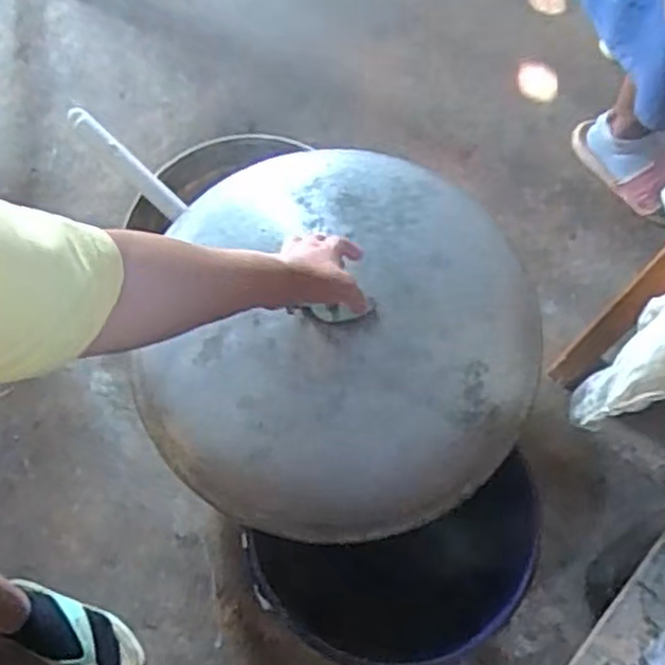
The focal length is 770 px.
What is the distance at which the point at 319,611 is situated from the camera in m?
0.792

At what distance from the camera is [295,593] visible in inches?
31.67

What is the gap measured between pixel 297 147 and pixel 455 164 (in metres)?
0.503

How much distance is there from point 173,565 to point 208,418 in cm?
44.7

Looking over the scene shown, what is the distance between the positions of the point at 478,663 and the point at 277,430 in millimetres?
568

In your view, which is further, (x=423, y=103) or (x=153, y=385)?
(x=423, y=103)

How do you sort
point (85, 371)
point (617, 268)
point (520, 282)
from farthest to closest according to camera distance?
point (617, 268), point (85, 371), point (520, 282)

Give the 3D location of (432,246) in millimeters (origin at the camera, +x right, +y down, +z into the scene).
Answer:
(108, -93, 831)

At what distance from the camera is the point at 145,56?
57.55 inches

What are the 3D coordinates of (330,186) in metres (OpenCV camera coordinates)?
(-0.002, -0.164, 0.863)

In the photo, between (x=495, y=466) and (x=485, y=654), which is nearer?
(x=495, y=466)

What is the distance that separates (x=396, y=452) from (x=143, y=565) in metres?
0.546

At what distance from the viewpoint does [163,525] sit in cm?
116.3

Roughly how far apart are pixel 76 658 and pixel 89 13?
1128mm

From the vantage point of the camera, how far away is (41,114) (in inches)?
54.80

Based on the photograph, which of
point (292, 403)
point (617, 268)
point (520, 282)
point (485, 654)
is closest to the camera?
point (292, 403)

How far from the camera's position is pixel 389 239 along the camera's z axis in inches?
32.96

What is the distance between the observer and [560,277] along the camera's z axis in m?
1.273

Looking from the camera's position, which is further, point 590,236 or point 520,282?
point 590,236

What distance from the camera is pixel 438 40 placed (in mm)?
1438

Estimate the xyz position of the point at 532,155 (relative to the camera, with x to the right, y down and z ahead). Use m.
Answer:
(0.348, -0.309, 1.339)

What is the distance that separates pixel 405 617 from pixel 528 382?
0.276 m

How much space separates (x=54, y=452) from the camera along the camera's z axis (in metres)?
1.206
